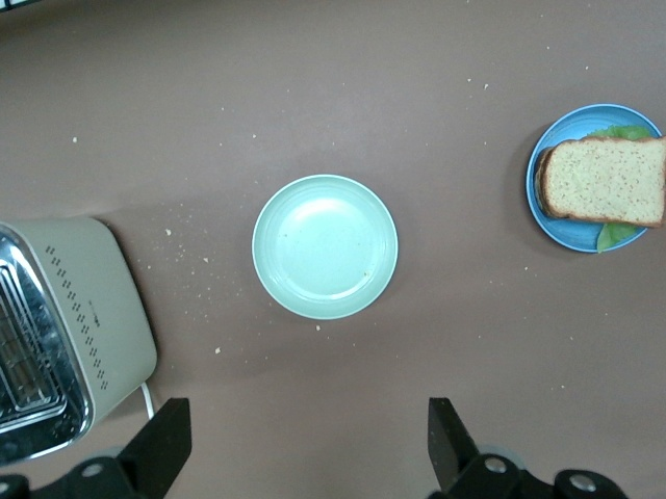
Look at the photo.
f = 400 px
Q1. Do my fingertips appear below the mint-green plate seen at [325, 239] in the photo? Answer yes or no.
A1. yes

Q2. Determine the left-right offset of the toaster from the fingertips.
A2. left: 0.26 m

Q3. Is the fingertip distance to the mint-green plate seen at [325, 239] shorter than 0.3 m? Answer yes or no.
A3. no

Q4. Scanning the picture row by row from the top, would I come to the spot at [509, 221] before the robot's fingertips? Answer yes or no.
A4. yes

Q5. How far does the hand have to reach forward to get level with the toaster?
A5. approx. 0.25 m

